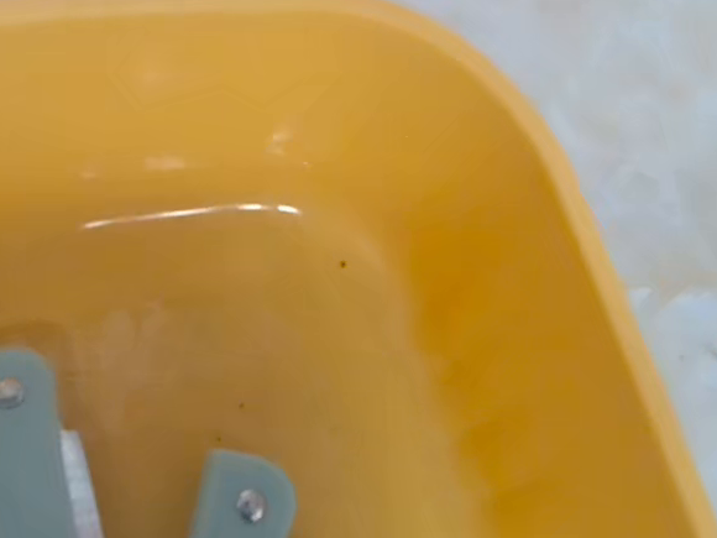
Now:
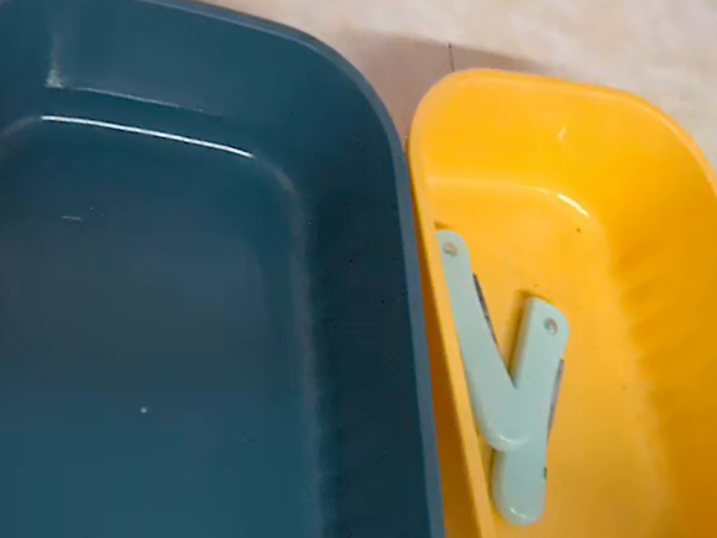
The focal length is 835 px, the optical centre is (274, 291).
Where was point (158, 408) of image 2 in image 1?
out of view
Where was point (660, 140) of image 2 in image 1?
[429, 74]
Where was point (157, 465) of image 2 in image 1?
out of view
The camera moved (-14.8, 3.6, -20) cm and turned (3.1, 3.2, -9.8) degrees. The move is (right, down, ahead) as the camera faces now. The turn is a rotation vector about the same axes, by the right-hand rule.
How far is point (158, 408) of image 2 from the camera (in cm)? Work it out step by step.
Match in image 1: out of view, so can't triangulate
Depth by eye ≈ 30.5 cm
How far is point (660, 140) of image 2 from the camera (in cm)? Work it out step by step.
Match in image 1: (429, 74)
Lens distortion: small, but non-square pixels can throw off triangulation
Depth by eye ≈ 38.4 cm
